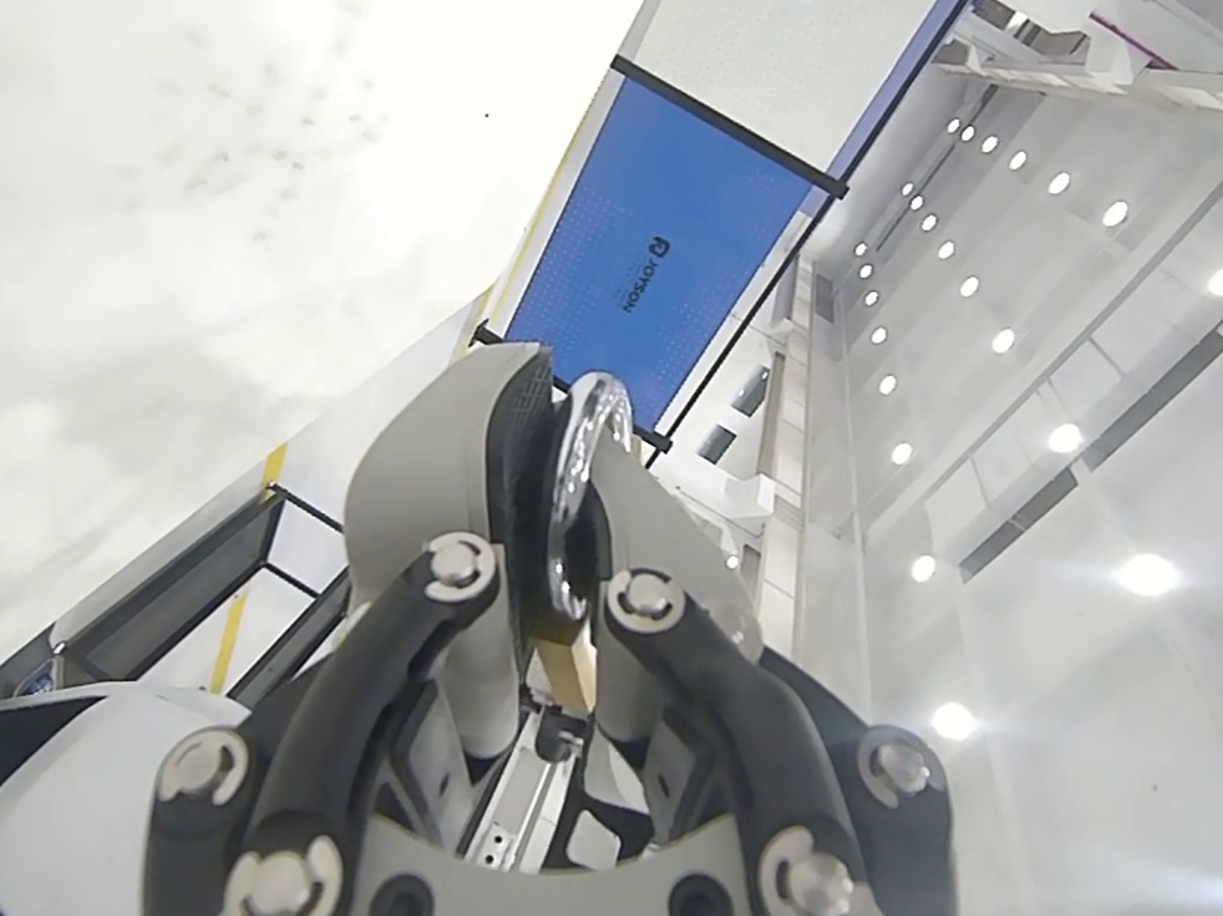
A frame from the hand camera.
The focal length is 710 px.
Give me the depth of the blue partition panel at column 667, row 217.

Roughly 3360 millimeters

